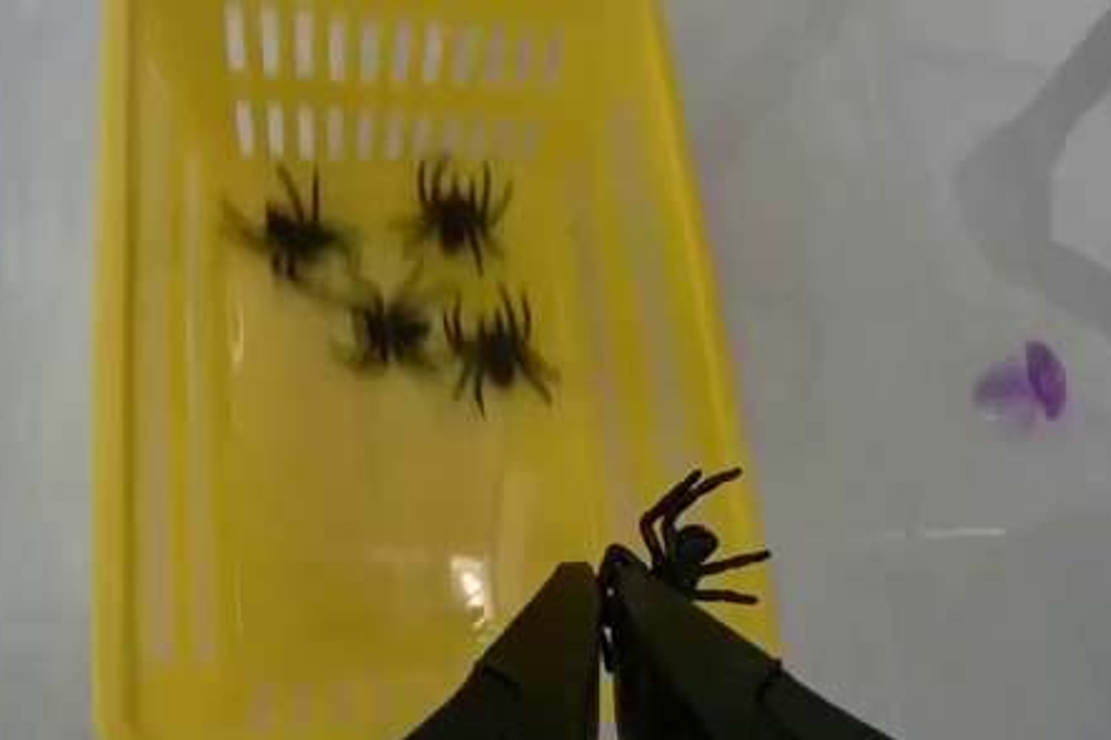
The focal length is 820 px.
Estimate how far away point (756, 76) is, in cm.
25.5
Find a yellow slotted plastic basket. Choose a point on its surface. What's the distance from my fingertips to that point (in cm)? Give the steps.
Where the fingertips would meet: at (606, 602), depth ≈ 11.0 cm
Yellow slotted plastic basket: at (174, 578), depth ≈ 14.6 cm
Forward = object depth - fingertip depth = 14.6 - 11.0 = 3.6 cm
Right of the fingertips ≈ -7.4 cm
Down from the fingertips ≈ 0.2 cm
Total distance = √(forward² + right² + down²) = √(3.6² + (-7.4)² + 0.2²) = 8.2 cm
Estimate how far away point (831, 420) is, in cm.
22.9
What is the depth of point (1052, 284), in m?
0.263
